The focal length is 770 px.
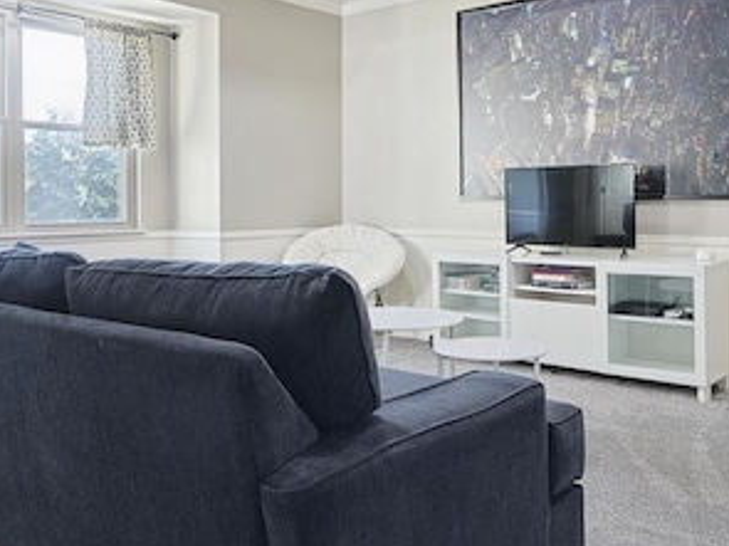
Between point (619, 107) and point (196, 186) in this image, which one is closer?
point (619, 107)

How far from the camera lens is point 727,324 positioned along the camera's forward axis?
14.0ft

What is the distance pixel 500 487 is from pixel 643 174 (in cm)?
316

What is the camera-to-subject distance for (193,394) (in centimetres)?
149

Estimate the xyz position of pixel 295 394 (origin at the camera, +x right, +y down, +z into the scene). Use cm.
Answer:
(-14, 24, 158)

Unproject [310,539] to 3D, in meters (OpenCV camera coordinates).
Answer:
(-0.09, 0.45, 1.39)

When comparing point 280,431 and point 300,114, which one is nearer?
point 280,431

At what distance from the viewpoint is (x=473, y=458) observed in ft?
5.66

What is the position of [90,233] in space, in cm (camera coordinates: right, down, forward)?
(-186, -28, 527)

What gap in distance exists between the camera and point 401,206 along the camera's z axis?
5819mm

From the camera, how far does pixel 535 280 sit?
4.68 metres

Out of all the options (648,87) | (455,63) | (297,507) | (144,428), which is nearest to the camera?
(297,507)

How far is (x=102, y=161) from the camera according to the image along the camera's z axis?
538 centimetres

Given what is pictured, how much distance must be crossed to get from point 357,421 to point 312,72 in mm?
4706

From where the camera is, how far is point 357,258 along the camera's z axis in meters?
5.71

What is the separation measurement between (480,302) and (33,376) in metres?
3.55

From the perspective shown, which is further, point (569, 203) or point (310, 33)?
point (310, 33)

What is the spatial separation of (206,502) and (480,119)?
13.6 ft

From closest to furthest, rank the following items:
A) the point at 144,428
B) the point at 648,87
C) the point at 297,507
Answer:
the point at 297,507 < the point at 144,428 < the point at 648,87

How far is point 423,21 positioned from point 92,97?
2391mm

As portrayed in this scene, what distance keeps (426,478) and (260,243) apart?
4.20 meters

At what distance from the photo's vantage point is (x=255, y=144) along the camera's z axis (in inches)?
219

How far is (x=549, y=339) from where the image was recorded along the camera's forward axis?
15.2 ft
